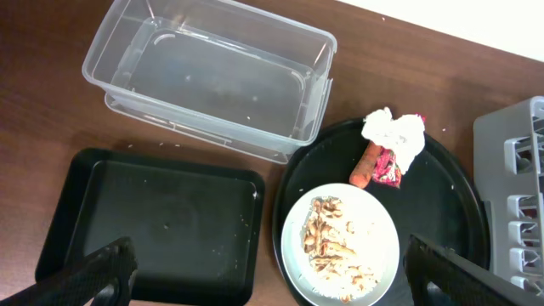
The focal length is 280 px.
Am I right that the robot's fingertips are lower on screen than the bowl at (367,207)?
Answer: yes
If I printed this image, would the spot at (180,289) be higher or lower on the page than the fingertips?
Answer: lower
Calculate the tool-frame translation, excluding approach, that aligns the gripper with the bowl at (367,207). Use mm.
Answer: 155 right / 205 down
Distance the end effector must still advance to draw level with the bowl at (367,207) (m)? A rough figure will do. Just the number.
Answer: 0.29
